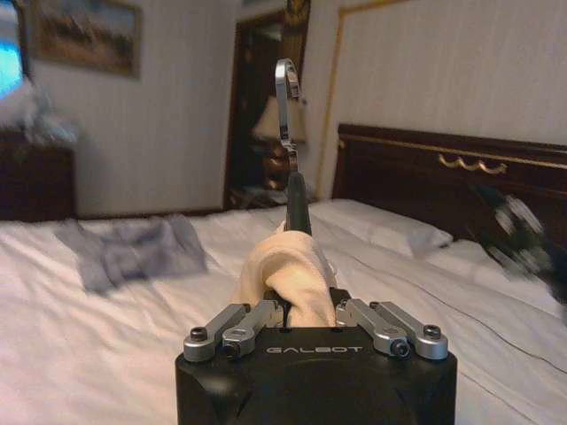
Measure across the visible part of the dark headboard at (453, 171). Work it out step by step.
Real size ~ 53.3 cm
Endpoints: (448, 230), (457, 135)
Size in pixels = sqrt((457 - 448)**2 + (230 - 135)**2) = 95 px
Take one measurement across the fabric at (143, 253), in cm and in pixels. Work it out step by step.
Real size ~ 41.9 cm
Endpoints: (80, 257), (203, 251)
Size in pixels = sqrt((203 - 80)**2 + (257 - 251)**2) = 123 px
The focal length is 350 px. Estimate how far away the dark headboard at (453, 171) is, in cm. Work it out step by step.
Depth = focal length * real size / size in pixels = 350 * 53.3 / 95 = 196.4 cm
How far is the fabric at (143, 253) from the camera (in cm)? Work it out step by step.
Depth = focal length * real size / size in pixels = 350 * 41.9 / 123 = 119.2 cm
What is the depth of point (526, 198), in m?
1.64
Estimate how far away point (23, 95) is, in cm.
246.4
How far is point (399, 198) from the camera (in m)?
2.23
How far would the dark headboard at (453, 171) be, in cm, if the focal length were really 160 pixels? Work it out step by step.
Depth = focal length * real size / size in pixels = 160 * 53.3 / 95 = 89.8 cm
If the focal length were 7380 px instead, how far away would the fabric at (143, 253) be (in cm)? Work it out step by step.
Depth = focal length * real size / size in pixels = 7380 * 41.9 / 123 = 2514.0 cm
